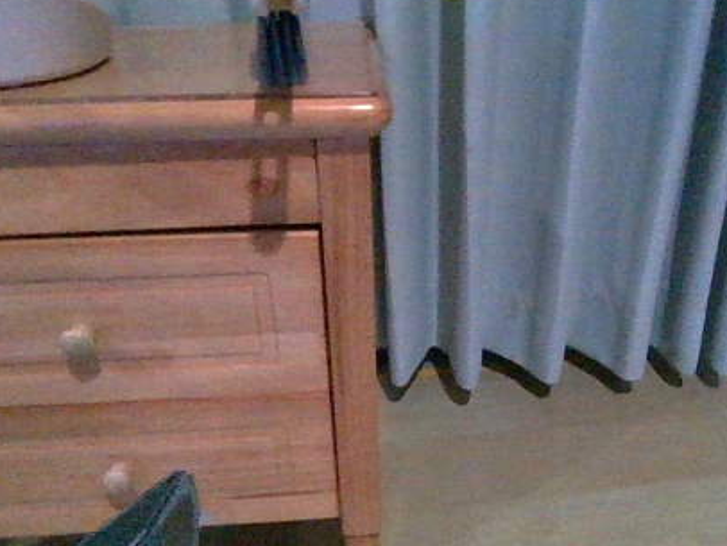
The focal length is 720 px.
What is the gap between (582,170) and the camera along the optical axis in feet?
2.865

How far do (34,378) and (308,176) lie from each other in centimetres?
28.5

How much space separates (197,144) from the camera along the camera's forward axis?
52.8 cm

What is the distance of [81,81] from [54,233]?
11.6cm

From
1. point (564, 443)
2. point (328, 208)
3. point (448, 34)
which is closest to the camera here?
point (328, 208)

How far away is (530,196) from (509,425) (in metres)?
0.351

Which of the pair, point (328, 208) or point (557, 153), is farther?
point (557, 153)

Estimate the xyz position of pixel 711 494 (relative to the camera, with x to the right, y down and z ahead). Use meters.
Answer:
(0.462, 0.294, 0.887)

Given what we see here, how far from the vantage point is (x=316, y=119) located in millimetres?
507

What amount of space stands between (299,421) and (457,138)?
0.408 metres

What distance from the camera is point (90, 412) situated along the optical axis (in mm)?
616

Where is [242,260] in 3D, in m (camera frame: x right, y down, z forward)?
(-0.092, -0.009, 0.563)

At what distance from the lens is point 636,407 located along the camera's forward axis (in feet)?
3.483

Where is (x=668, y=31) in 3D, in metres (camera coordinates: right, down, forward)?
(0.348, -0.275, 0.809)

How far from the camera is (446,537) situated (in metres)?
0.857

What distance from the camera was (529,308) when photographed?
3.172 feet

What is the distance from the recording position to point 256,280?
22.46 inches

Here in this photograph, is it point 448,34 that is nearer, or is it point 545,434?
point 448,34

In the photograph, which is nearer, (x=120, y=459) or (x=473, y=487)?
(x=120, y=459)

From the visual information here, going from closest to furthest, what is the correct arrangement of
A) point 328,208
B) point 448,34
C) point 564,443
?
point 328,208, point 448,34, point 564,443

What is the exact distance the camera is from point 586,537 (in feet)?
2.741

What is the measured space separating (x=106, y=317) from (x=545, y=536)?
581 millimetres

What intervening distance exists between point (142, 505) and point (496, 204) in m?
0.840
